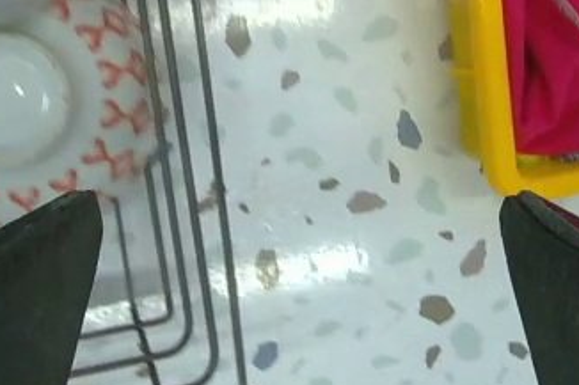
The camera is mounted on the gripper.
Along the approach axis only, how far from the fingertips to the dish rack located at (157, 382) in centimeters?
~4.2cm
Relative to my gripper, is the dish rack located at (157, 382) on the left or the right?
left
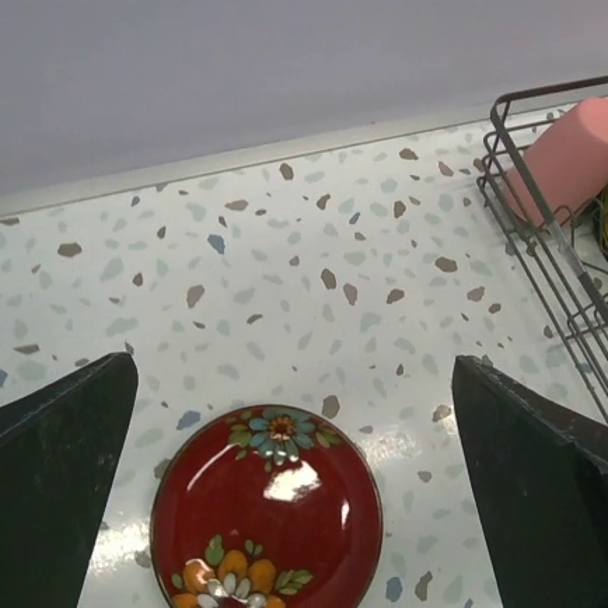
Along the approach axis only, how far from the fingertips to the pink cup in centimeters?
~27.9cm
Relative to my gripper, is the pink cup on the left or the right?
right
